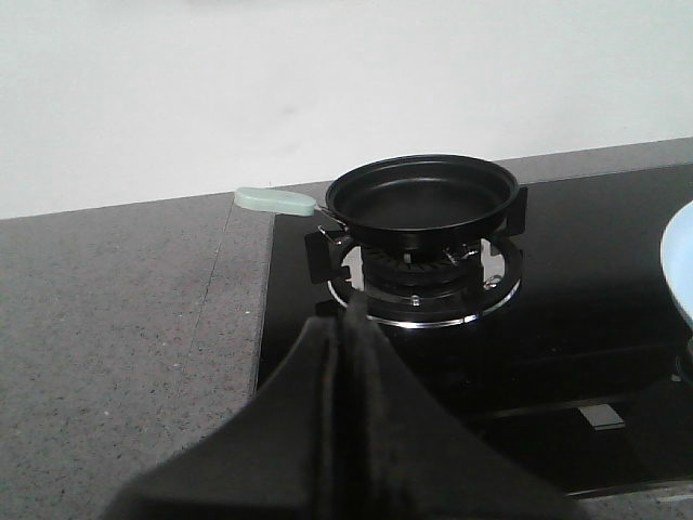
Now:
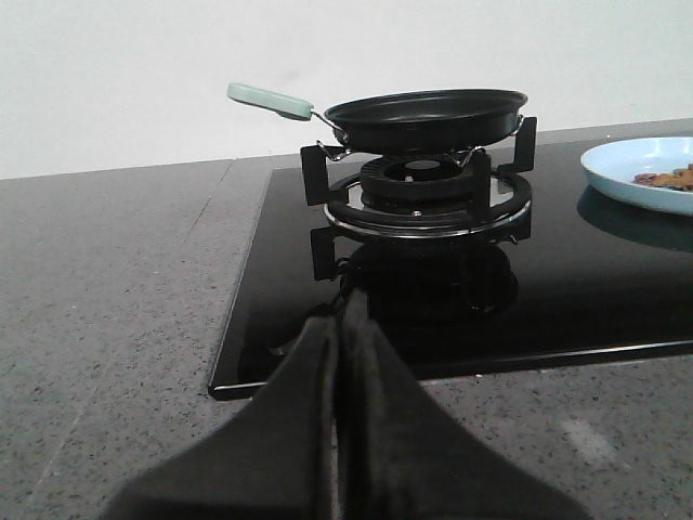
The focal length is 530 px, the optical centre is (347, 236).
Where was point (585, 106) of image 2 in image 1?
[578, 130]
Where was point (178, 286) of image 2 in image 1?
[198, 386]
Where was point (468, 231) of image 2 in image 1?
[462, 320]
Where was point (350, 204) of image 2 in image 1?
[352, 279]
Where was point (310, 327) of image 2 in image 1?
on the gripper
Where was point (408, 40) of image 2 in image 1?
[403, 75]
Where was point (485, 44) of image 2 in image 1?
[480, 76]
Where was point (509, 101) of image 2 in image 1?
[501, 179]
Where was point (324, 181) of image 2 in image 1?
[326, 263]
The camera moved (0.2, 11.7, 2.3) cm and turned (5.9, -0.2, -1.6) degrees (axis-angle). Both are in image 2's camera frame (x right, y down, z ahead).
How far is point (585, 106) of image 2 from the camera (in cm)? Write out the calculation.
Match in image 1: (578, 130)
Lens distortion: small
With the camera's turn undone = (578, 130) rotated by (-5.9, 0.2, 1.6) degrees = (579, 192)
Disparity in y = 192 - 106 = 86 px
Pixels from centre = 192 - 236 = -44 px
Depth = (focal length × move down - pixels from centre × move ahead) / disparity = (530 × 11.7 - (-44) × 2.3) / 86 = (6201 - (-101.2)) / 86 = 6302.2 / 86 = 73.3 cm
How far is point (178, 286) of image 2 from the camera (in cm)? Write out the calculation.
Match in image 1: (198, 386)
Lens distortion: small
With the camera's turn undone = (198, 386) rotated by (-5.9, 0.2, 1.6) degrees = (190, 442)
Disparity in y = 442 - 286 = 156 px
Pixels from centre = 442 - 236 = 206 px
Depth = (focal length × move down - pixels from centre × move ahead) / disparity = (530 × 11.7 - 206 × 2.3) / 156 = (6201 - 473.8) / 156 = 5727.2 / 156 = 36.7 cm
